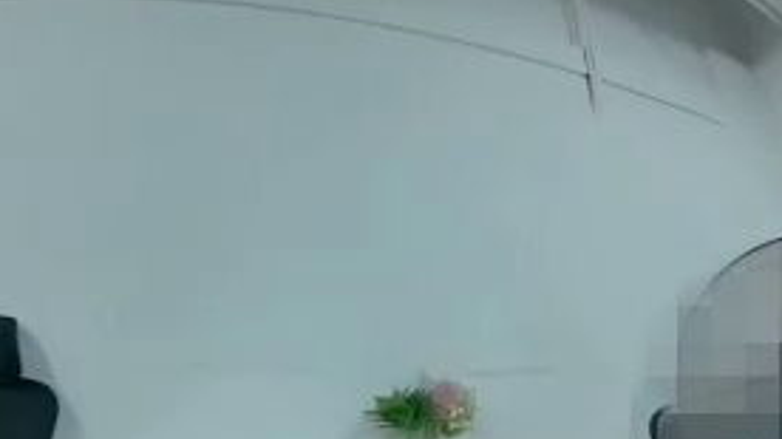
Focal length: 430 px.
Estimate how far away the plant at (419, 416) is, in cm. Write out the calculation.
Physical size ≈ 22.4 cm
Edges: (384, 431), (472, 394)
Size in pixels = √((472 - 384)² + (431 - 394)²) = 95 px
Depth = focal length × physical size / size in pixels = 430 × 22.4 / 95 = 101.4 cm
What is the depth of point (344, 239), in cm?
112.3
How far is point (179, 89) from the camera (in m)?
1.10
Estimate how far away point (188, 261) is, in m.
1.02
